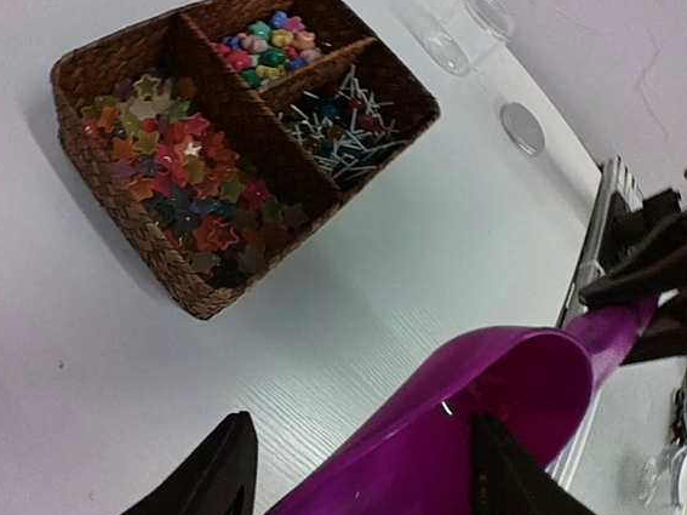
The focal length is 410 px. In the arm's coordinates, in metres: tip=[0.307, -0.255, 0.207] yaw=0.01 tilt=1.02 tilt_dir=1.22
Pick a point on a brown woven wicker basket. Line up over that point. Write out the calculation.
Brown woven wicker basket: pixel (173, 39)
Spot straight below the gripper: (359, 436)
Gap right in the image ≈ -0.088 m
Gap up in the image ≈ 0.255 m
Image right, in the arm's axes = (cos(yaw), sin(yaw)) = (cos(0.01), sin(0.01)) = (1.000, 0.010)
Image up, in the arm's axes = (-sin(yaw), cos(yaw)) = (-0.010, 1.000)
Move = gap right * image right + gap up * image up = -0.088 * (1.000, 0.010) + 0.255 * (-0.010, 1.000) = (-0.091, 0.254) m
New position = tip + move = (0.307, -0.255) + (-0.091, 0.254) = (0.216, -0.001) m
Length of the move = sqrt((-0.091)^2 + 0.254^2) = 0.270 m
Already lined up (within 0.02 m)? 0.270 >= 0.02, so no
